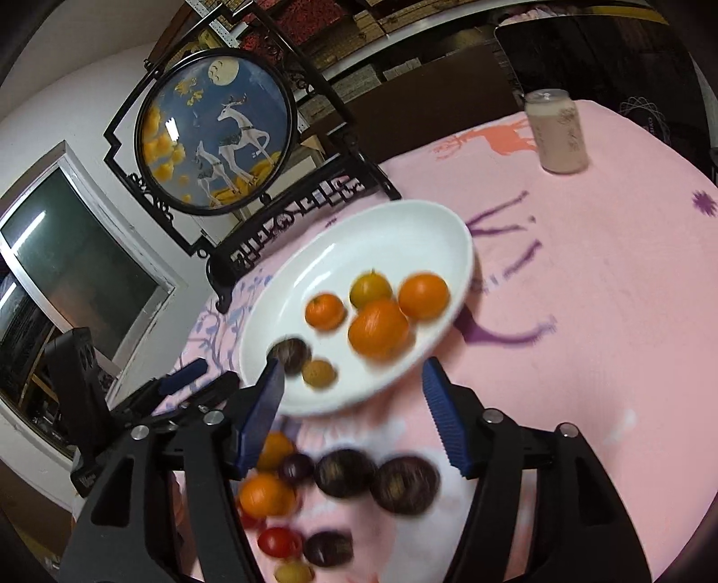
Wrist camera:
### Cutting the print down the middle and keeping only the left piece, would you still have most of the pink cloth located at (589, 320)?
No

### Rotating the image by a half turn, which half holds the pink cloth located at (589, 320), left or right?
Left

